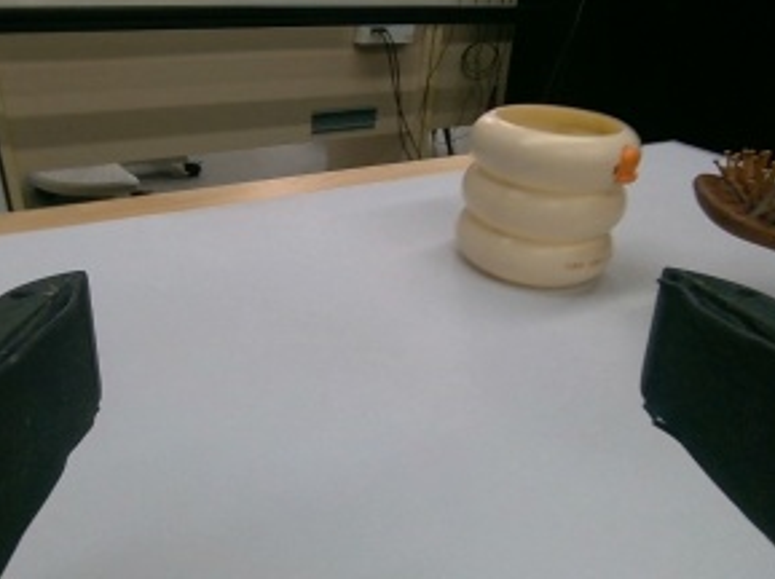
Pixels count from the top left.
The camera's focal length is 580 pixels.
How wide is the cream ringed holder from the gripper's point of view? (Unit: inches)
3.9 inches
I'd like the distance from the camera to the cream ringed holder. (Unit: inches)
13.6 inches
